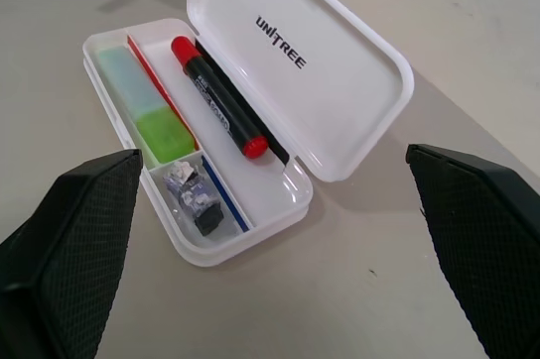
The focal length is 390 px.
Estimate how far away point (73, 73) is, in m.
0.306
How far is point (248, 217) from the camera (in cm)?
24.0
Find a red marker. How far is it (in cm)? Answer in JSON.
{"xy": [244, 132], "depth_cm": 26.1}
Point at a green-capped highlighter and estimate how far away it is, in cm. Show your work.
Location: (163, 130)
Opposite edges: (128, 113), (158, 93)
Span in the image = sqrt((158 - 128)**2 + (113 - 93)**2) = 36 px
Physical span ~ 2.6 cm
Distance from the camera = focal length * physical span / span in the image = 390 * 2.6 / 36 = 28.2 cm
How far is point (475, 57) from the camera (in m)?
0.393
